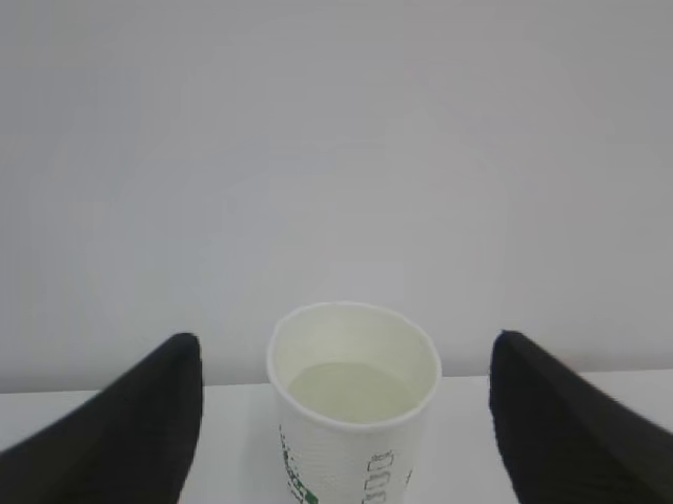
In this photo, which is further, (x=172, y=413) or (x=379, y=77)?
(x=379, y=77)

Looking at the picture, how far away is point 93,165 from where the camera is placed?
1.056ft

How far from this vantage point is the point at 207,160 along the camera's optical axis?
0.326 meters

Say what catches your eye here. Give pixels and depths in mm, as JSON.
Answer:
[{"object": "cup", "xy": [357, 450], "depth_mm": 214}]

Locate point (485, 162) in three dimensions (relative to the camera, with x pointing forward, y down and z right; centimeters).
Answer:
(34.2, -4.8, 9.8)

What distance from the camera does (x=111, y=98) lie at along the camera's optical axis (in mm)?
302

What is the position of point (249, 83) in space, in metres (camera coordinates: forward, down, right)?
(0.304, -0.089, -0.051)

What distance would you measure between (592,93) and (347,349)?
0.718 feet

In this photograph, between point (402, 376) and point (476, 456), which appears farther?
point (476, 456)

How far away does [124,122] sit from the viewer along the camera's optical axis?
31.0cm

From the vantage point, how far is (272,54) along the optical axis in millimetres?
297

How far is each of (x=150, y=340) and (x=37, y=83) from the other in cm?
19.8

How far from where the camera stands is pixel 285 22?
0.290 m

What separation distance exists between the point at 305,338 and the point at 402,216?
124 mm

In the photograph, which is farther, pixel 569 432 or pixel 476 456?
pixel 476 456

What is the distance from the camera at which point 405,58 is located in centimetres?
30.4

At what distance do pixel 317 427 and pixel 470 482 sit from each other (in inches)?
6.46

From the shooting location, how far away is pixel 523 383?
10.1 centimetres
